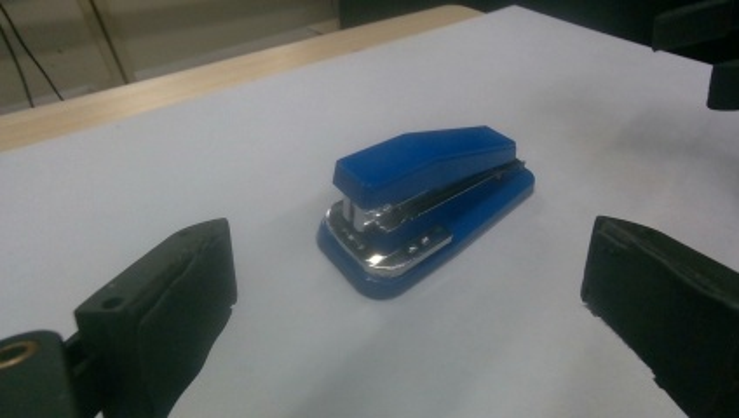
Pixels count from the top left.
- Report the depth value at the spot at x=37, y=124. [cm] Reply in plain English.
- The spot at x=37, y=124 has a depth from the camera of 30.2 centimeters.
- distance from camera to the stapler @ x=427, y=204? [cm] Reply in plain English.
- The camera is separated from the stapler @ x=427, y=204 by 18.8 centimeters.
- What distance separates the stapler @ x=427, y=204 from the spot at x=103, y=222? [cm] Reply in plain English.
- Measured in 3D, the distance from the stapler @ x=427, y=204 to the spot at x=103, y=222 is 17.3 centimeters.
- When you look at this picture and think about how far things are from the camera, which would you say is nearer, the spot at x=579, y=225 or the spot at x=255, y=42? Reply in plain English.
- Of the two, the spot at x=579, y=225 and the spot at x=255, y=42, the one nearest the camera is the spot at x=579, y=225.
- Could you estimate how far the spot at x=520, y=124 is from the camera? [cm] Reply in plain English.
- The spot at x=520, y=124 has a depth from the camera of 29.5 centimeters.
